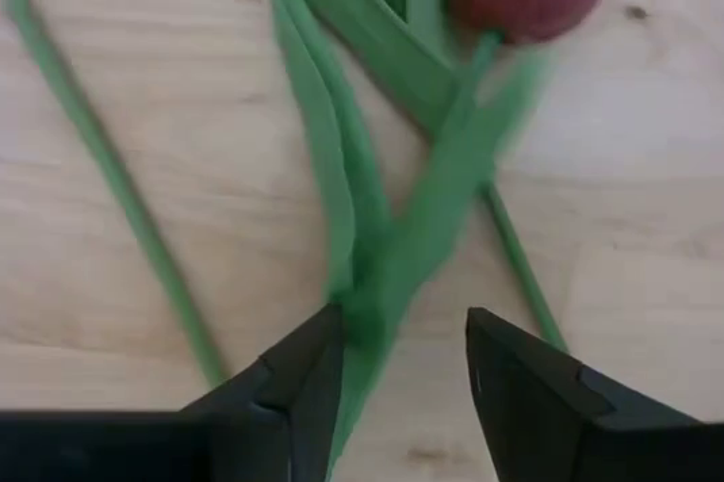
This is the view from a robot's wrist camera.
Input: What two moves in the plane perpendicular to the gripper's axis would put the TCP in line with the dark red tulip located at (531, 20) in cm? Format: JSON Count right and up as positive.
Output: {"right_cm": 2.9, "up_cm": 7.0}
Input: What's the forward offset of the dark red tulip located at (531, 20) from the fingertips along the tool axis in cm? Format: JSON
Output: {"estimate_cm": 1.9}
